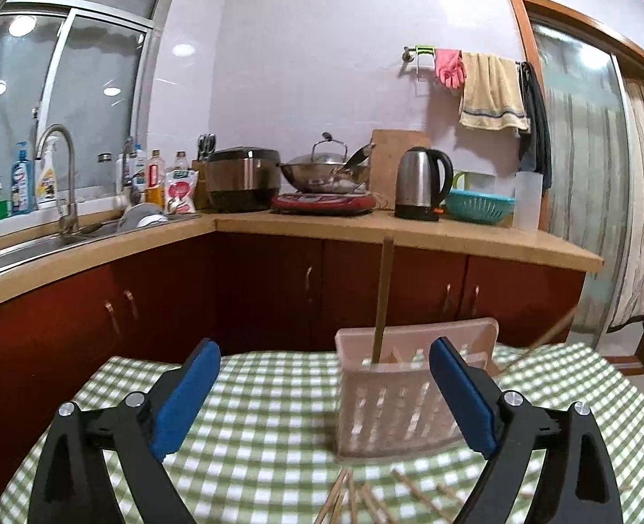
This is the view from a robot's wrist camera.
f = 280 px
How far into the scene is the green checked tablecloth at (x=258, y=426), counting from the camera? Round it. 30 cm
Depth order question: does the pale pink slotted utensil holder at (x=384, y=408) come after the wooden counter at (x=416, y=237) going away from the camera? no
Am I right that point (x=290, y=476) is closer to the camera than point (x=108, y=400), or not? yes
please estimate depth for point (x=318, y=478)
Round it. 23 cm
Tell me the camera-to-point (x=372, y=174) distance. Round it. 111 cm
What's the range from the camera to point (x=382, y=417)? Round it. 23 cm
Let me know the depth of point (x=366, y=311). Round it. 71 cm
